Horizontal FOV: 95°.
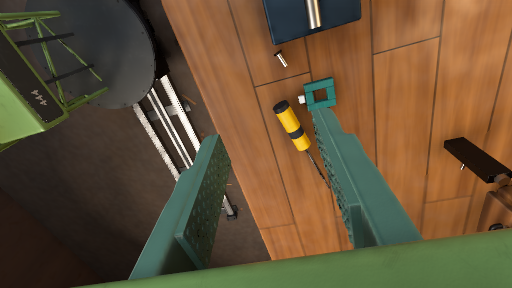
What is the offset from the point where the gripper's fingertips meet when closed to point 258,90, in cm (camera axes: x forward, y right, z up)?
(35.6, -0.2, 10.7)

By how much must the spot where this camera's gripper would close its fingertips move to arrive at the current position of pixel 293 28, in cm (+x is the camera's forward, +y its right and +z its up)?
(21.9, 5.1, 17.2)

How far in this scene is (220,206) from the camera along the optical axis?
0.115m

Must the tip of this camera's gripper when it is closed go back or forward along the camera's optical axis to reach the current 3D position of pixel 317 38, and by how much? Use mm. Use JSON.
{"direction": "forward", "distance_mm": 298}

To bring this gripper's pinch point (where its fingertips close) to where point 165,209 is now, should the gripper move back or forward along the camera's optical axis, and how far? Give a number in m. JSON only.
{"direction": "back", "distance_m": 0.055}

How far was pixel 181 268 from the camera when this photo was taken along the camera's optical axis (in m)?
0.079

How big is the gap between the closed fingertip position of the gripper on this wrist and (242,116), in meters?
0.396

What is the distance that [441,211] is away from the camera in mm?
664

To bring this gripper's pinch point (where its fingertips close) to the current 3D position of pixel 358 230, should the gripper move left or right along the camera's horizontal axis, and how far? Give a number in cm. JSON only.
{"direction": "right", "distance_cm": 2.4}

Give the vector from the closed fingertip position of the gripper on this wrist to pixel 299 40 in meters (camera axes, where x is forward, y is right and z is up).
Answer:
(0.301, 0.075, 0.189)

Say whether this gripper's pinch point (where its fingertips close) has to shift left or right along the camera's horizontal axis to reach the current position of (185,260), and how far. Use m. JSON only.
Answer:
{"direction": "left", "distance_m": 0.032}

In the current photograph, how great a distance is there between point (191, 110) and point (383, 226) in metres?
1.340

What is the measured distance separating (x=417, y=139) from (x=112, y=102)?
1134 mm

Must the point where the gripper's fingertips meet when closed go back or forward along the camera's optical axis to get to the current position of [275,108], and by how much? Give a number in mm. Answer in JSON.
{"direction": "forward", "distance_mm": 352}

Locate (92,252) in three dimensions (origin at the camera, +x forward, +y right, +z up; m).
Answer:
(2.090, -1.458, -0.967)

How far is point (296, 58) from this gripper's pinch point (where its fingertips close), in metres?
0.365

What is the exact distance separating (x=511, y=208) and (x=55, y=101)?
1111 millimetres

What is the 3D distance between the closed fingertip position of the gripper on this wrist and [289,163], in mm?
464

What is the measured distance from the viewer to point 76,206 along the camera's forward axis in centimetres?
178.2

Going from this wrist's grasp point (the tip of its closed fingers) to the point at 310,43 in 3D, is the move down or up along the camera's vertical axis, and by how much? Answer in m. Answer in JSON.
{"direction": "up", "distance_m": 0.184}
